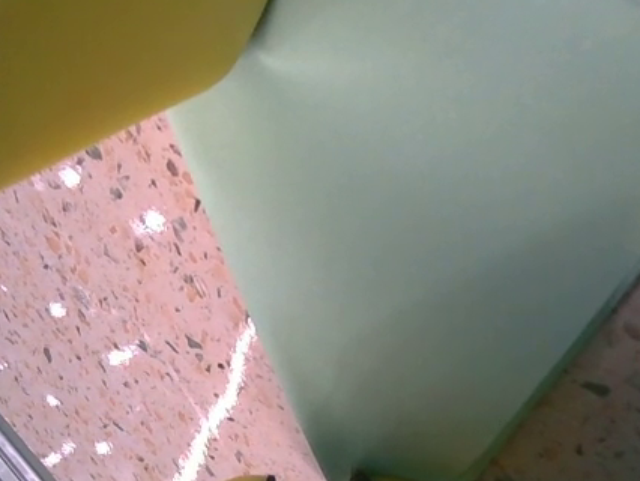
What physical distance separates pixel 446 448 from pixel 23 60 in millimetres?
65

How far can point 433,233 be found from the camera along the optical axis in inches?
2.63

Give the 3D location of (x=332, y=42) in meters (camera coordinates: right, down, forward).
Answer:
(0.001, -0.022, 0.066)

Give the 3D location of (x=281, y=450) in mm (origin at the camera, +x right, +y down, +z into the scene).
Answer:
(-7, 37, 101)

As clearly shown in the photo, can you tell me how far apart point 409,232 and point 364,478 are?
0.039m

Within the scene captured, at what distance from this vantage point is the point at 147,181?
0.316 feet

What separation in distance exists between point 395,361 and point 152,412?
0.235 feet

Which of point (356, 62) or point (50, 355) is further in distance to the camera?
point (50, 355)

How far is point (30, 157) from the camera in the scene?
5.0cm

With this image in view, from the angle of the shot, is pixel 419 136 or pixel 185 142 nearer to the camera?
pixel 419 136

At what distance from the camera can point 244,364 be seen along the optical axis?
99 mm

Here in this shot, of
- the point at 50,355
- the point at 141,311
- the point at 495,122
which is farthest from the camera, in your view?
the point at 50,355

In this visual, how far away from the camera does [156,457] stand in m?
0.134

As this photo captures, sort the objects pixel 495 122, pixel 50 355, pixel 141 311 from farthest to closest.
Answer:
1. pixel 50 355
2. pixel 141 311
3. pixel 495 122

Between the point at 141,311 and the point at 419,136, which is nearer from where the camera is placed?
the point at 419,136

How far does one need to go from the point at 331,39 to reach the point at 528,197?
0.089ft

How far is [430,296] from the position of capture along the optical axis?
70 mm

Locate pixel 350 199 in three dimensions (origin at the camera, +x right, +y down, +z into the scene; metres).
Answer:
(0.004, -0.005, 0.072)

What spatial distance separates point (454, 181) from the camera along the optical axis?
0.207ft

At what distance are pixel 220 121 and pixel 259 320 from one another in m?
0.031

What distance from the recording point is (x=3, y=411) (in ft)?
0.638

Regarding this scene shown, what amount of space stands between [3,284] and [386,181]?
0.123 metres

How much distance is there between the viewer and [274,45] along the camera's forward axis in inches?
2.79
